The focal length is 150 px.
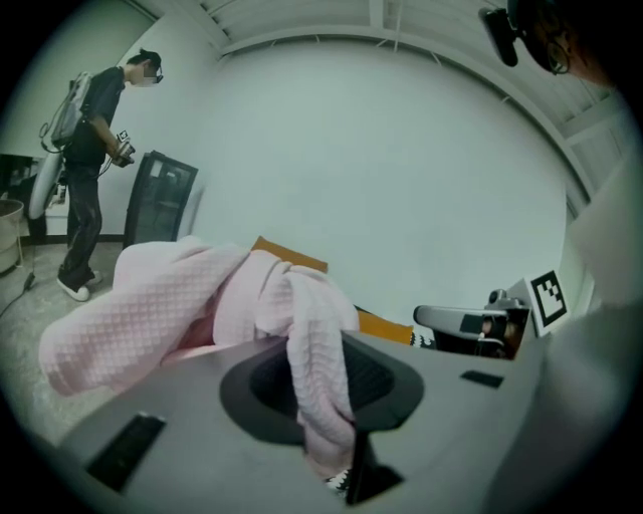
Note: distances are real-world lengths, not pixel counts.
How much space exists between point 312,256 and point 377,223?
375 mm

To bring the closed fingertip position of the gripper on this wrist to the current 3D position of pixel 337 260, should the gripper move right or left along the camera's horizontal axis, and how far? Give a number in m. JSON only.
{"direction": "right", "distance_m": 0.075}

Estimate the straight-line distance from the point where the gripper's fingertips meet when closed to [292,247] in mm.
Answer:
747

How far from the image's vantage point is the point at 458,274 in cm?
64.4

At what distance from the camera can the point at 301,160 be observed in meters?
0.78

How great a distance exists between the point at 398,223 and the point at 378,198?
6.41 inches

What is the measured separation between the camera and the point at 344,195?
750mm

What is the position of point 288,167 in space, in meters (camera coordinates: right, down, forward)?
(-0.190, -0.532, 0.803)

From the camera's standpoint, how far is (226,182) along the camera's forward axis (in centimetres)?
90.9

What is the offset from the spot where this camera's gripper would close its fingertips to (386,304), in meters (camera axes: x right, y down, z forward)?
(0.334, 0.196, 0.629)

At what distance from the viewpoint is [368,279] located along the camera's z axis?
29.66 inches

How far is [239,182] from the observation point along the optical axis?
884mm

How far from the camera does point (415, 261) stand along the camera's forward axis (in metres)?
0.69

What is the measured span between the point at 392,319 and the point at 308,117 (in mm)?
1297

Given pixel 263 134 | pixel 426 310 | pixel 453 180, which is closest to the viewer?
pixel 426 310

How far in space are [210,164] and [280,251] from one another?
101.4 cm

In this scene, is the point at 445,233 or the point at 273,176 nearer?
the point at 445,233

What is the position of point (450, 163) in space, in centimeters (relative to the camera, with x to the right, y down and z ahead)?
(71.8, -52.4, 60.5)

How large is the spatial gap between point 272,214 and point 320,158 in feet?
1.39

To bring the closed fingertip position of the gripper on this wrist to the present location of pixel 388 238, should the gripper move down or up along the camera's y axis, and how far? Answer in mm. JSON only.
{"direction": "up", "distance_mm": 148}

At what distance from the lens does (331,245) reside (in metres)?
0.78

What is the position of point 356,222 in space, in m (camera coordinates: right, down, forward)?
(0.178, -0.178, 0.748)

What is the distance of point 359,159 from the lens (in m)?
0.72

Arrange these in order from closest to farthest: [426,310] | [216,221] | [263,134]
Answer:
1. [426,310]
2. [263,134]
3. [216,221]

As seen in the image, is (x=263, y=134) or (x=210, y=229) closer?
(x=263, y=134)

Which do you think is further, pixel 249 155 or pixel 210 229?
pixel 210 229

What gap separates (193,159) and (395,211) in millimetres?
1668
